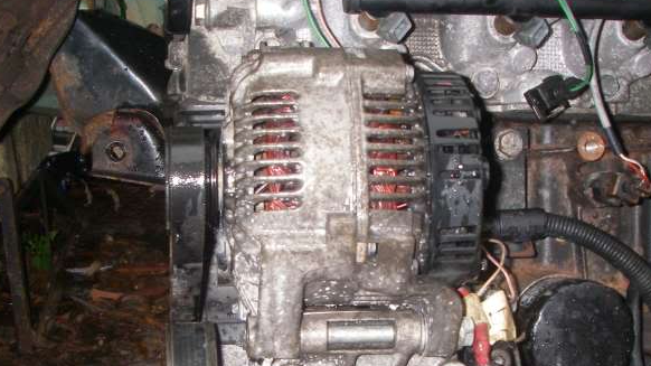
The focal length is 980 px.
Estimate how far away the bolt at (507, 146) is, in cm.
72.0
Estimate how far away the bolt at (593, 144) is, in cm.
73.5
